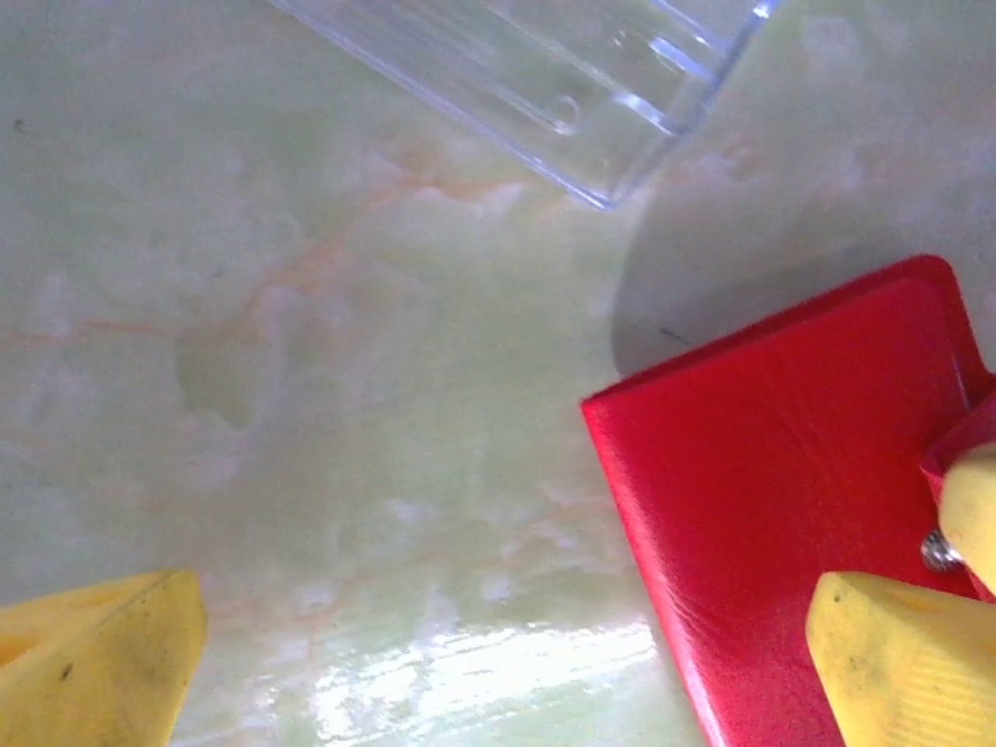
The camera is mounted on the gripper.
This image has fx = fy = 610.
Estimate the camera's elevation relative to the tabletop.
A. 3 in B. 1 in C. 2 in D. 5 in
D. 5 in
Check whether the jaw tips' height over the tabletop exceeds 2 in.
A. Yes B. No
B. No
